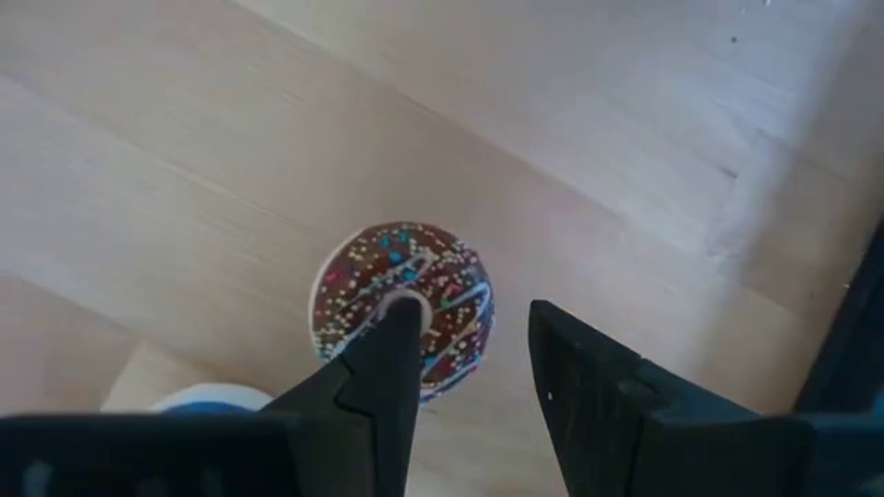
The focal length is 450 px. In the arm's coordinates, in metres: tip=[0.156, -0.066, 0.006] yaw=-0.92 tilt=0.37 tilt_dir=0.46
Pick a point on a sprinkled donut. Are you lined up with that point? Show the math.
Sprinkled donut: at (404, 257)
Where the gripper would land: (484, 322)
Offset right in the picture: about -0.020 m
Offset up in the picture: about 0.017 m
Picture right, in the arm's axes = (cos(yaw), sin(yaw)) = (cos(-0.92), sin(-0.92)) = (0.606, -0.796)
Picture up, in the arm's axes = (-sin(yaw), cos(yaw)) = (0.796, 0.606)
Move = offset right * picture right + offset up * picture up = -0.020 * (0.606, -0.796) + 0.017 * (0.796, 0.606) = (0.001, 0.026) m
Goal = tip + move = (0.156, -0.066) + (0.001, 0.026) = (0.157, -0.040) m
Distance to move = sqrt(0.001^2 + 0.026^2) = 0.026 m
Lined up (within 0.02 m)? 0.026 >= 0.02, so no
